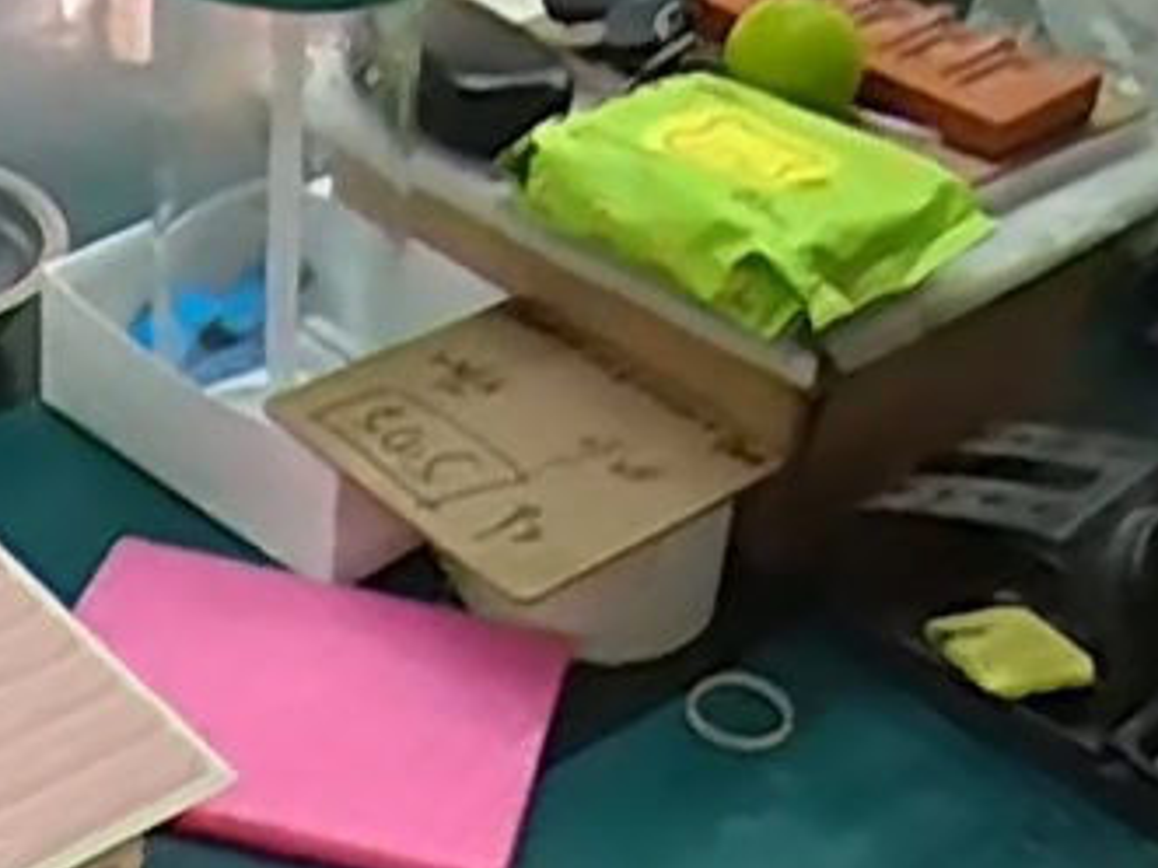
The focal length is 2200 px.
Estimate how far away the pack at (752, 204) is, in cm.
66.9
